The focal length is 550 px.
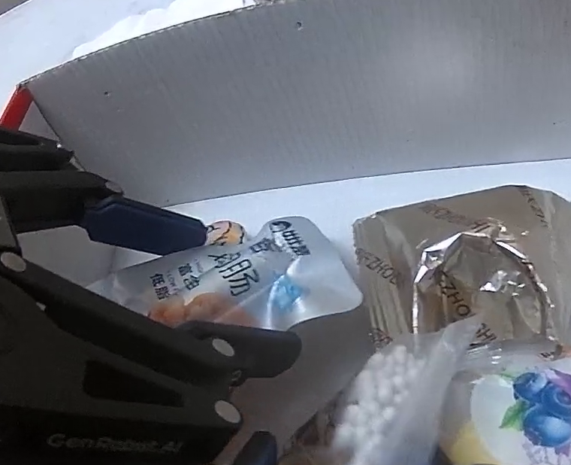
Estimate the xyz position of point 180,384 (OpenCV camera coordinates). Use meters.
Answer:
(-0.024, 0.034, 0.122)

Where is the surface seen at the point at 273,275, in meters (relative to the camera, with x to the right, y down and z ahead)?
(-0.004, 0.016, 0.208)

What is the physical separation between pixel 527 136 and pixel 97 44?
1.191 ft

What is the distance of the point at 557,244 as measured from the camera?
19.1cm

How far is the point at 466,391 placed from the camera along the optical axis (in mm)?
156

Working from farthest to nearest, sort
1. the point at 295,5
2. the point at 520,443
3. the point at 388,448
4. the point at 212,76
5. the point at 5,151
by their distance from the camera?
the point at 212,76
the point at 295,5
the point at 5,151
the point at 520,443
the point at 388,448

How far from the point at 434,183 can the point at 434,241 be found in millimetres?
77

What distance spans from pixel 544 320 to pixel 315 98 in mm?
133

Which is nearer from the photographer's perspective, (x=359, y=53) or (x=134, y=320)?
(x=134, y=320)

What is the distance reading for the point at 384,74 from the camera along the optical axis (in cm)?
22.5

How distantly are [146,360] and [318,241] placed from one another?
0.104 m

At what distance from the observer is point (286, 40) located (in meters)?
0.216

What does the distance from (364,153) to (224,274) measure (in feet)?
0.315

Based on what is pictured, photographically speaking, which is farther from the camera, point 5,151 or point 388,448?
point 5,151

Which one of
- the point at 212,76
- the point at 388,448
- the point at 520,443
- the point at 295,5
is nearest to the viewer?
the point at 388,448

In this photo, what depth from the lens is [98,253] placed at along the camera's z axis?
28.1 cm

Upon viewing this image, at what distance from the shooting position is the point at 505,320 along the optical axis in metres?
0.170

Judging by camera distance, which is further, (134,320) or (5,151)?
(5,151)

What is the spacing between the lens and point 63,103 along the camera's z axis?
0.803 ft

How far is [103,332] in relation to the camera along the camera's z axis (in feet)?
0.421

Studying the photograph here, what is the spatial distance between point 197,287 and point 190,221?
0.029 metres

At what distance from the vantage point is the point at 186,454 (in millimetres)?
119

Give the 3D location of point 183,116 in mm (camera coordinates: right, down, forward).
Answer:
(-47, -54, 252)
